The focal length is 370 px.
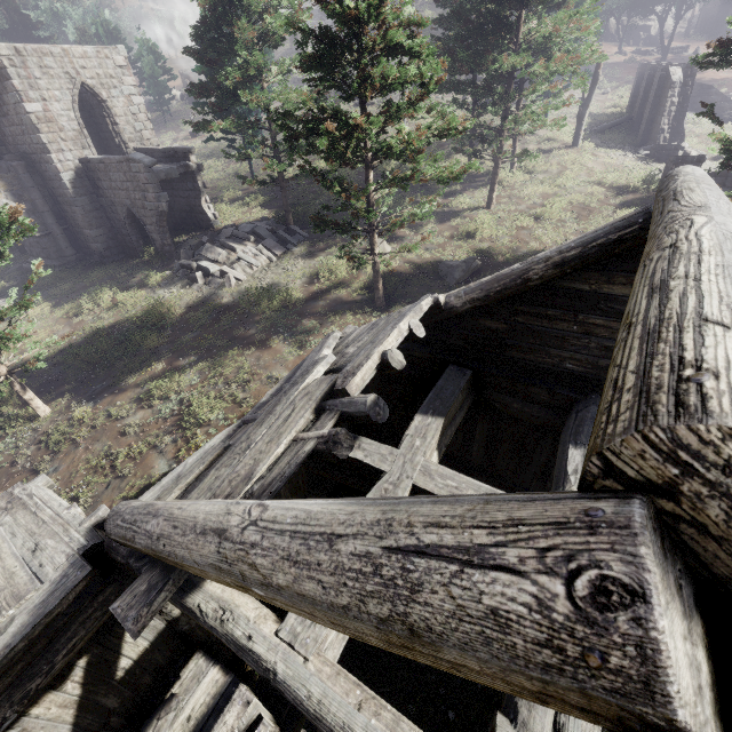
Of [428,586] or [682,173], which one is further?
[682,173]

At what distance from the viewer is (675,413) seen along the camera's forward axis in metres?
0.70

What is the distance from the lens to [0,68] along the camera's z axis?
1644cm

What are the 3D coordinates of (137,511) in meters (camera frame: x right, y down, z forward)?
(-2.12, 1.35, 3.39)

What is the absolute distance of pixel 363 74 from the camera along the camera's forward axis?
930 centimetres

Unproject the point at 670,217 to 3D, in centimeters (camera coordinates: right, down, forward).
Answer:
(172, -84, 207)

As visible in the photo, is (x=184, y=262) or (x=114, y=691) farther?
(x=184, y=262)

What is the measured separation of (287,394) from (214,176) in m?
31.5

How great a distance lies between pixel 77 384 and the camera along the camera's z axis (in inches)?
541

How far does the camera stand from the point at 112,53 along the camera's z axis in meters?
19.4

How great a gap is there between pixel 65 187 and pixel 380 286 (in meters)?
18.6

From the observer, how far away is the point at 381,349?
453 centimetres

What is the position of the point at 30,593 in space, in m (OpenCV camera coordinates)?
(-3.36, 2.27, 3.66)

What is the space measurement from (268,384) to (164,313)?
8.00 meters

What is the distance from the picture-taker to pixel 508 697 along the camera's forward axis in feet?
9.36

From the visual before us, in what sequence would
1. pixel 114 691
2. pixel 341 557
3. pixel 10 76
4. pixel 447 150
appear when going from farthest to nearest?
pixel 447 150 > pixel 10 76 > pixel 114 691 > pixel 341 557

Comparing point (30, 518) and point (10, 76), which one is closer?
point (30, 518)

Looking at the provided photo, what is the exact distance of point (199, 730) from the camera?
16.5ft

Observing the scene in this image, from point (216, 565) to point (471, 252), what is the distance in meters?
16.5

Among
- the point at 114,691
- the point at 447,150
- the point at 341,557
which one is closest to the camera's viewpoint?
the point at 341,557

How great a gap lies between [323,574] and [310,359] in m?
4.92

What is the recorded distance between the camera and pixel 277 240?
1850 centimetres

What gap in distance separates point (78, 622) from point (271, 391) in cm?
349
